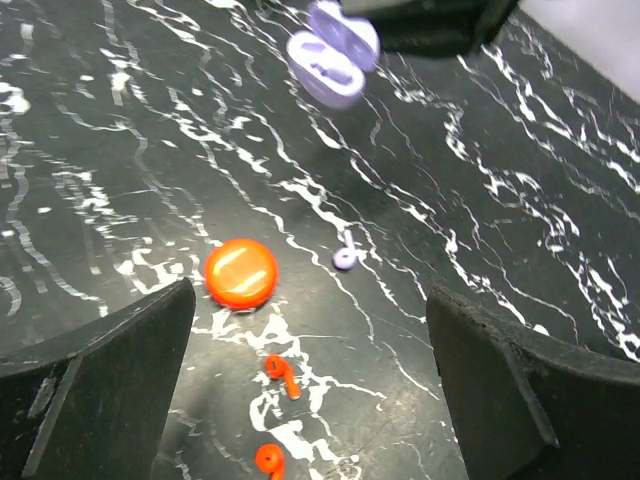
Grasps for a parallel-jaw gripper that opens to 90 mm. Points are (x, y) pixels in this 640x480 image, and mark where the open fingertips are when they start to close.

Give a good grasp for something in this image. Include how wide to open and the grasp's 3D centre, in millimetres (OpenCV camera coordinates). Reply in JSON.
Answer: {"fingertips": [[190, 275], [290, 280]], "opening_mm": 70, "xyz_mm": [-50, 25, 277]}

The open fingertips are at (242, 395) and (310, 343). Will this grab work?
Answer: Yes

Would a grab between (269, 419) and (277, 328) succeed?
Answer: Yes

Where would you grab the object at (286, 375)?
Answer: [[241, 400], [316, 346]]

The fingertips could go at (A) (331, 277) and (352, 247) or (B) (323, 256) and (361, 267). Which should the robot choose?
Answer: B

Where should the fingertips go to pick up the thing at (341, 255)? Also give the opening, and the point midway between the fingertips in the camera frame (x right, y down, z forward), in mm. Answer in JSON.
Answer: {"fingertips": [[324, 245], [363, 273]], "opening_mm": 37, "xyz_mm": [24, 13, 300]}

